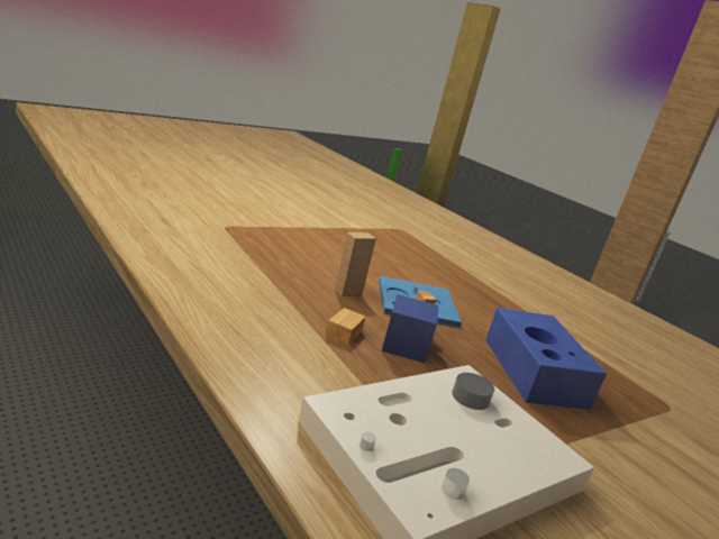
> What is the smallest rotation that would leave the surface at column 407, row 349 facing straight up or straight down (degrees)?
90
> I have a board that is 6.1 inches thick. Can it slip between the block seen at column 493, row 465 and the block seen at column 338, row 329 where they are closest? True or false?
False
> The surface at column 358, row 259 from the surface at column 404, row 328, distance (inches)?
5.9
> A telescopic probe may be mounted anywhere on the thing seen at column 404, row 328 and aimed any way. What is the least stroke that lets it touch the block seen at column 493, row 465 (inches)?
1.9
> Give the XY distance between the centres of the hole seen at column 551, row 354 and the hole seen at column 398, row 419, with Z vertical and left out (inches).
9.0
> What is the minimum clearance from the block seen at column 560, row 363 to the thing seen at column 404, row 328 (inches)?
3.5
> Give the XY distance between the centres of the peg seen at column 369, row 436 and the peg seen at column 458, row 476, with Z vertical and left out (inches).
3.0
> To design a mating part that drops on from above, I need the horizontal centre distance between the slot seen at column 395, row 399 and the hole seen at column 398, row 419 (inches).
1.2
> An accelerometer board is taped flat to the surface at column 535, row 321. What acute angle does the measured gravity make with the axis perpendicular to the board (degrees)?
1
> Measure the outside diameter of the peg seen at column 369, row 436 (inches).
0.5
